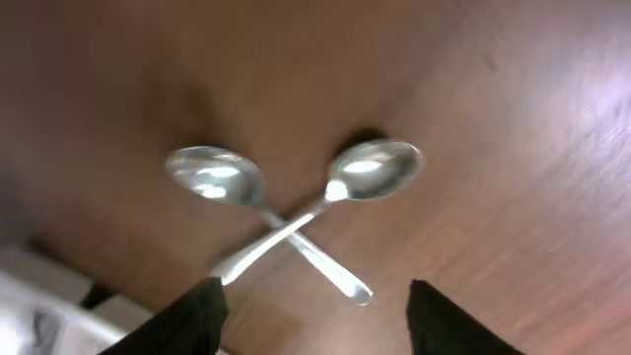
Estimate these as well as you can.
The estimated depth of the point at <525, 131> from the camera is 199 millimeters.
The distance between the camera and the point at <417, 111> comes out to 204 millimeters.
Checking the point at <139, 161> against the point at <145, 261>, the farther from the camera turns out to be the point at <145, 261>.
Along the camera's viewing axis, the point at <437, 185> is 222 millimeters out.
The z-distance from the camera to the point at <143, 61> is 216 millimeters.
In this image, the depth of the point at <276, 74> is roughly 207 millimeters.
Taking depth into account, the point at <417, 111> and the point at <139, 161> are 209 millimeters apart.
